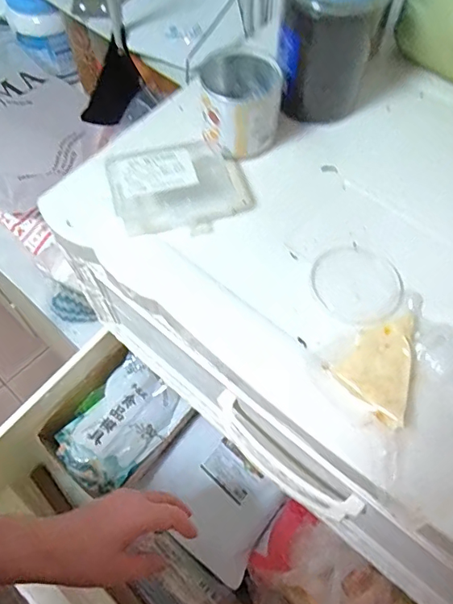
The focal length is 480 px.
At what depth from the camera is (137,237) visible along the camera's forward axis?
39.0 centimetres

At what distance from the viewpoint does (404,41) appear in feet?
1.506

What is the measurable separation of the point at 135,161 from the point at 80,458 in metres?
0.370

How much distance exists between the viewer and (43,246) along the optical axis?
739mm

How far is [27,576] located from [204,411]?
9.08 inches

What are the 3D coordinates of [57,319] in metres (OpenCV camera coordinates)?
(-0.253, 0.026, 0.719)

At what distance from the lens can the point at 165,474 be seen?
0.607m

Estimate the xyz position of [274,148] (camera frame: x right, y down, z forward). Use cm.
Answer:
(4.5, -14.3, 44.6)

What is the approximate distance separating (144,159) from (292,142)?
144 millimetres

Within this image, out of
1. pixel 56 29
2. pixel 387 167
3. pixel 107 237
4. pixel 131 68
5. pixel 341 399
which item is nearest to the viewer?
pixel 341 399

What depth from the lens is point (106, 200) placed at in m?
0.392

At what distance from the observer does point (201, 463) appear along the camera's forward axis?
60.0 centimetres

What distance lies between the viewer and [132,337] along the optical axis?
559 mm

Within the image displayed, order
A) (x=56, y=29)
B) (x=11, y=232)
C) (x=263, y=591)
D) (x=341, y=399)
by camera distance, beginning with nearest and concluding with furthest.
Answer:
(x=341, y=399)
(x=263, y=591)
(x=11, y=232)
(x=56, y=29)

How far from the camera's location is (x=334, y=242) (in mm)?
395

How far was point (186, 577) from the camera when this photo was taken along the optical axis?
65.8cm

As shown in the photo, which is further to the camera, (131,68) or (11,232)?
(11,232)

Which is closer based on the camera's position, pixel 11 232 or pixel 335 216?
pixel 335 216

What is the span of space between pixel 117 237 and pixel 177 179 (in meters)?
0.068

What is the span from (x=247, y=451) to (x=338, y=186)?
28.2 cm

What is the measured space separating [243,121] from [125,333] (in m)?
0.281

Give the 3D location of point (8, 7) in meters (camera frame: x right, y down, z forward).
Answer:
(-0.399, -0.539, 0.877)

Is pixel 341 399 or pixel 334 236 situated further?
pixel 334 236
